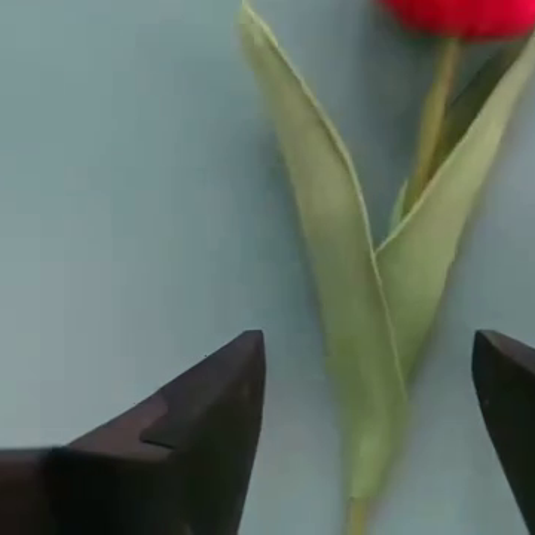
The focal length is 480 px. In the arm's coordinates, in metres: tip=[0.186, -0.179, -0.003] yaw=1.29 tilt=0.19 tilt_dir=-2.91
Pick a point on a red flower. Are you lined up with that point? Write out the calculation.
Red flower: at (387, 268)
Going straight down, the gripper lands at: (381, 347)
Gap right in the image ≈ 0.001 m
Gap up in the image ≈ 0.019 m
Image right, in the arm's axes = (cos(yaw), sin(yaw)) = (cos(1.29), sin(1.29)) = (0.277, 0.961)
Image up, in the arm's axes = (-sin(yaw), cos(yaw)) = (-0.961, 0.277)
Move = gap right × image right + gap up × image up = 0.001 × (0.277, 0.961) + 0.019 × (-0.961, 0.277) = (-0.018, 0.006) m
Goal = tip + move = (0.186, -0.179) + (-0.018, 0.006) = (0.168, -0.173) m
Distance to move = √((-0.018)² + 0.006²) = 0.019 m
Lined up (within 0.02 m)? 0.019 < 0.02, so yes
